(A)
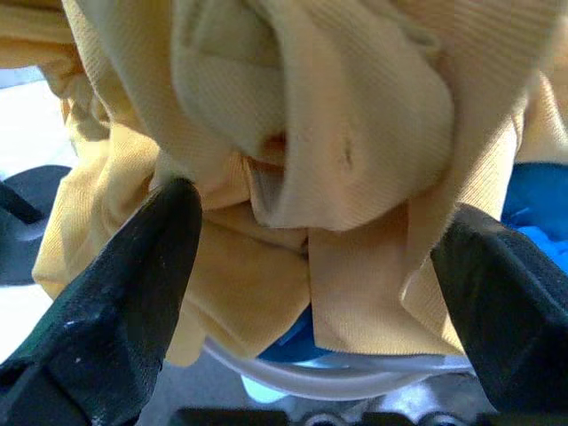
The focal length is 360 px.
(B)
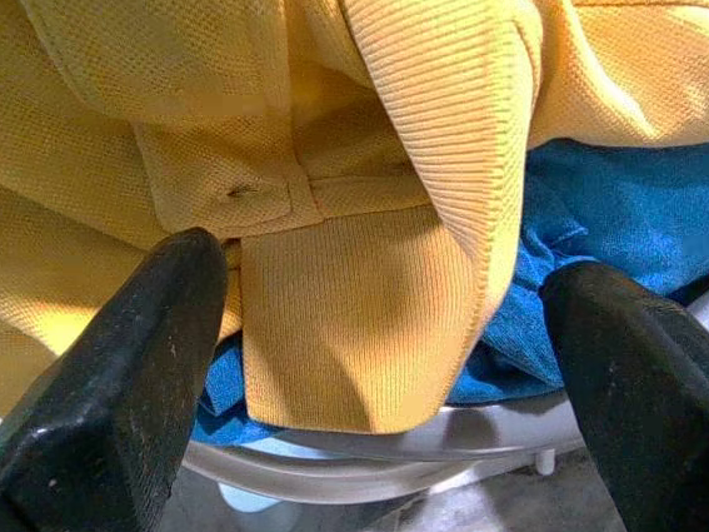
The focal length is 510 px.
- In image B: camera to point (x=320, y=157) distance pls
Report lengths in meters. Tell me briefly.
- The z-distance from the camera to point (x=320, y=157) is 0.111 m.
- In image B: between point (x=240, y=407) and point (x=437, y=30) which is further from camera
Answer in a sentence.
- From the camera's viewpoint, the farther of point (x=240, y=407) and point (x=437, y=30) is point (x=240, y=407).
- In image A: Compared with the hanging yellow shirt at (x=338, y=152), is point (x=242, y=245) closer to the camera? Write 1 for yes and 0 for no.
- 0
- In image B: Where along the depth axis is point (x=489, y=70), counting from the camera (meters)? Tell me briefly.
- The distance between the lens and point (x=489, y=70) is 0.064 m.
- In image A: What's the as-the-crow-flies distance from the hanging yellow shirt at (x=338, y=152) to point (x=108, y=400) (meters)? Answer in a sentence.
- The estimated distance from point (x=108, y=400) to the hanging yellow shirt at (x=338, y=152) is 0.063 m.
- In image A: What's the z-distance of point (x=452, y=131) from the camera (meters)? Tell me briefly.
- Along the camera's viewing axis, point (x=452, y=131) is 0.069 m out.
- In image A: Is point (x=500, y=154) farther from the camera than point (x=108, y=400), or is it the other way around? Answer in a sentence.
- Of the two, point (x=500, y=154) and point (x=108, y=400), the farther is point (x=500, y=154).
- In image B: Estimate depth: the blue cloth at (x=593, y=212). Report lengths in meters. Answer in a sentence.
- The camera sees the blue cloth at (x=593, y=212) at a depth of 0.121 m.
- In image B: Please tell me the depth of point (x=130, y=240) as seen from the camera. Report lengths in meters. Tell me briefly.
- The depth of point (x=130, y=240) is 0.112 m.
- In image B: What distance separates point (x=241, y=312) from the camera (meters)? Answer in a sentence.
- The estimated depth of point (x=241, y=312) from the camera is 0.124 m.
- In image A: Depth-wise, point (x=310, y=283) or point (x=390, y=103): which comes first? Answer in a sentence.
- Out of point (x=310, y=283) and point (x=390, y=103), closest to the camera is point (x=390, y=103).
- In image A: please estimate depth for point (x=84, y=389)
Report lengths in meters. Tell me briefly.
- Measured from the camera, point (x=84, y=389) is 0.060 m away.
